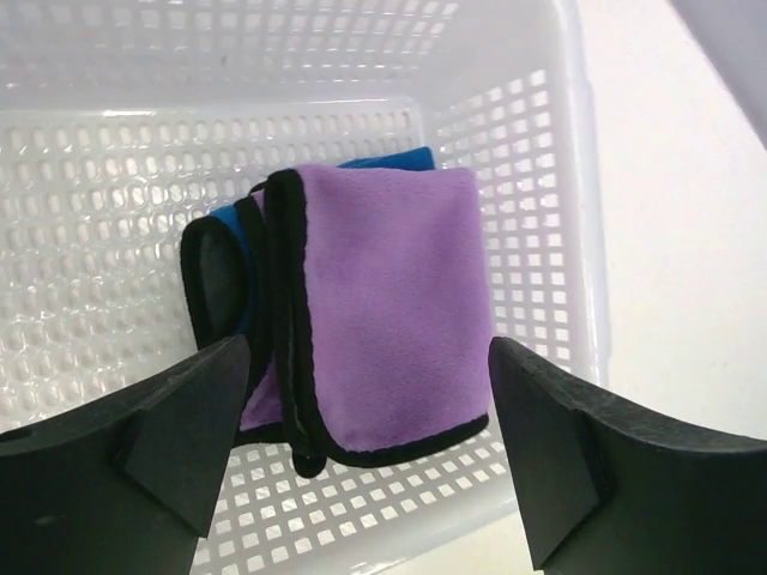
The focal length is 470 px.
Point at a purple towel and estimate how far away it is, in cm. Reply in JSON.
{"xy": [381, 332], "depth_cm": 23.7}
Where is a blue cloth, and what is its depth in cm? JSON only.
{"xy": [414, 161], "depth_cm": 27.6}
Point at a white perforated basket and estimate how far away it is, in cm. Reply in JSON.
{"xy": [148, 110], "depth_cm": 24.6}
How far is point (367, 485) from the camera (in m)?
0.239
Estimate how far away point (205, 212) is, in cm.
26.1
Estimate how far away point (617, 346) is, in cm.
39.0
